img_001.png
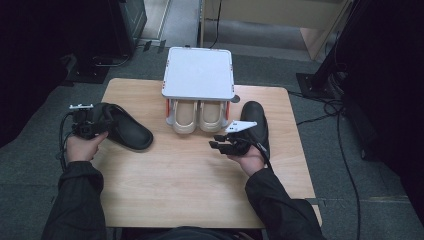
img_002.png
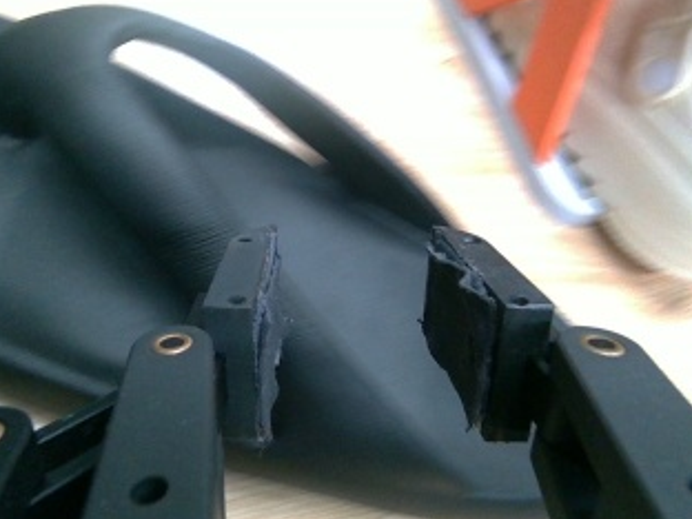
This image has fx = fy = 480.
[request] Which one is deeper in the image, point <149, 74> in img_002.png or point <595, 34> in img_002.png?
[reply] point <595, 34> in img_002.png
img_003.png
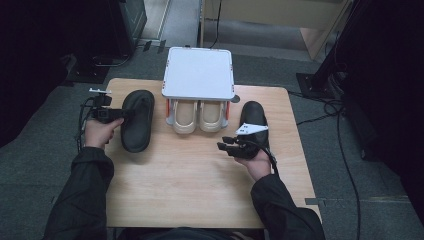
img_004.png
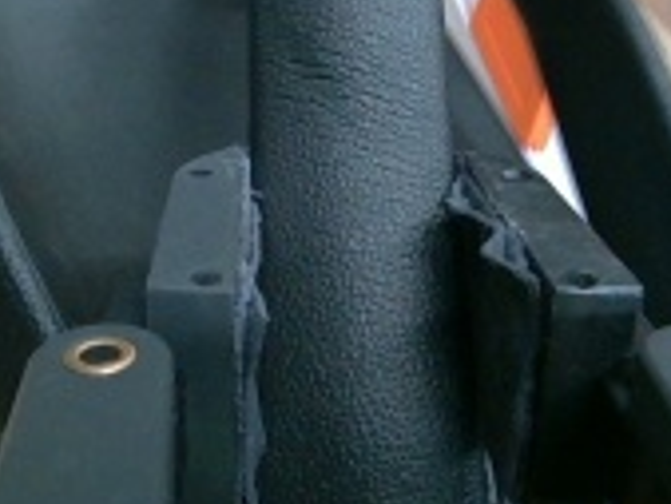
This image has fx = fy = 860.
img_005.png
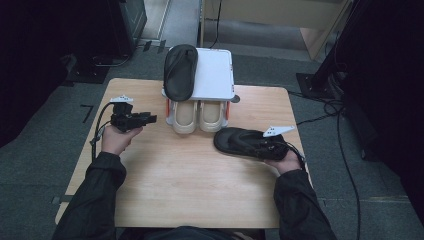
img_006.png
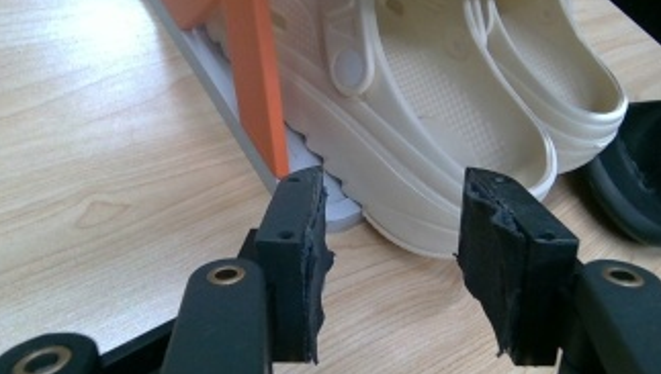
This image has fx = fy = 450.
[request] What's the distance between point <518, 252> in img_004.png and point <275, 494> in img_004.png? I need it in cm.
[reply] 3.5 cm
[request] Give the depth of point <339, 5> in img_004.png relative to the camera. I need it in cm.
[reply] 11.1 cm
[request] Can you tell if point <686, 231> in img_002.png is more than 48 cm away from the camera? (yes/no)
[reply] no
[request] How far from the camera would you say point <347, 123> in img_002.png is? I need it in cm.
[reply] 21.1 cm
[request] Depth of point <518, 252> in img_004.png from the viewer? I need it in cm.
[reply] 8.8 cm
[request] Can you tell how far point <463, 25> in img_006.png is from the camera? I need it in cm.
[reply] 22.7 cm
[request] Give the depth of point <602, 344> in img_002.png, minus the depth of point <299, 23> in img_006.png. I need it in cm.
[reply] -13.4 cm
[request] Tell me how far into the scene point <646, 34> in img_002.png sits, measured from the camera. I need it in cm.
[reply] 23.7 cm
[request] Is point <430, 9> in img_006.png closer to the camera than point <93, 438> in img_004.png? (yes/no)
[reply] no
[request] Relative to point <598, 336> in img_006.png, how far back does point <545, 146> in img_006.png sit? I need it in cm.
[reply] 14.1 cm
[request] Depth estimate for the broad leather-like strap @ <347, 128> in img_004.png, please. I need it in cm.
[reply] 10.2 cm
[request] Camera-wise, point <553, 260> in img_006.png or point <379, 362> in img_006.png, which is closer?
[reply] point <553, 260> in img_006.png
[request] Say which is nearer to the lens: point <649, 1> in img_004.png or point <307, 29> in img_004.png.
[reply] point <307, 29> in img_004.png
